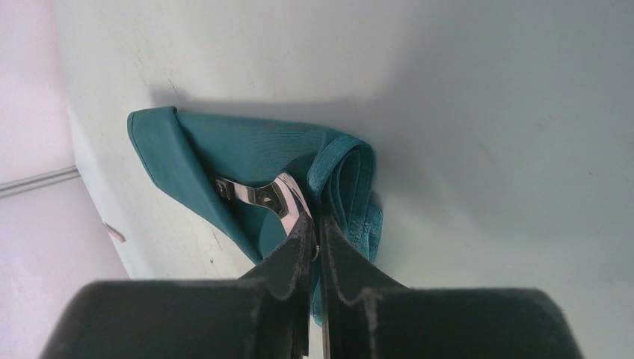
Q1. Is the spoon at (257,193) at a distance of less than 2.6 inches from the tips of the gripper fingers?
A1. yes

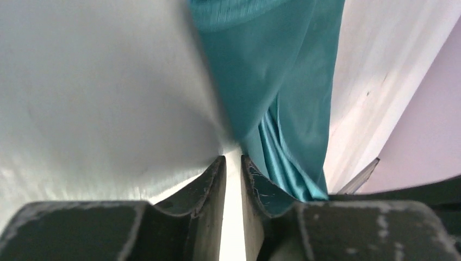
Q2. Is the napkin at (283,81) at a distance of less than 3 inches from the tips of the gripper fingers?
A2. yes

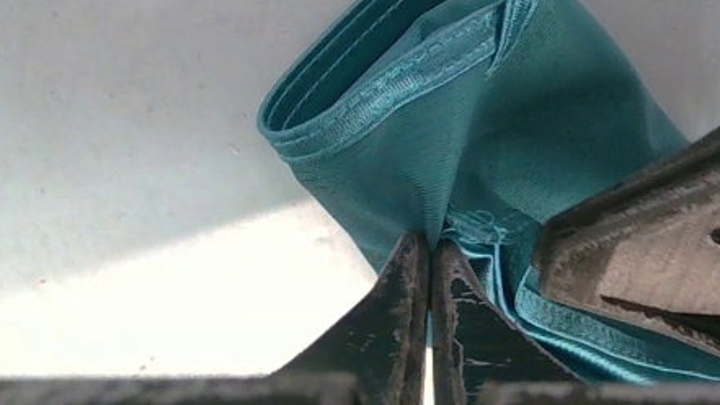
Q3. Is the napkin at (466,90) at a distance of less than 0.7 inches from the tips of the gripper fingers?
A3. no

